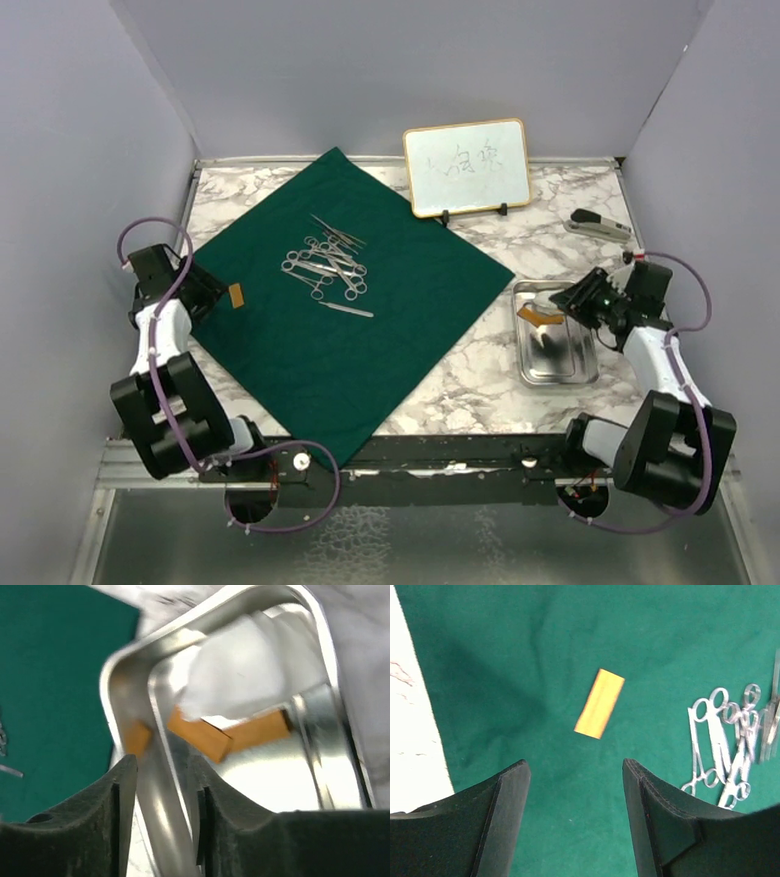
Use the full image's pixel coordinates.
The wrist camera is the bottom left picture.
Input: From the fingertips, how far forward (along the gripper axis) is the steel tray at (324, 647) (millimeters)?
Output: 21
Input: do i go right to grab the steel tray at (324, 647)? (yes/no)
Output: Yes
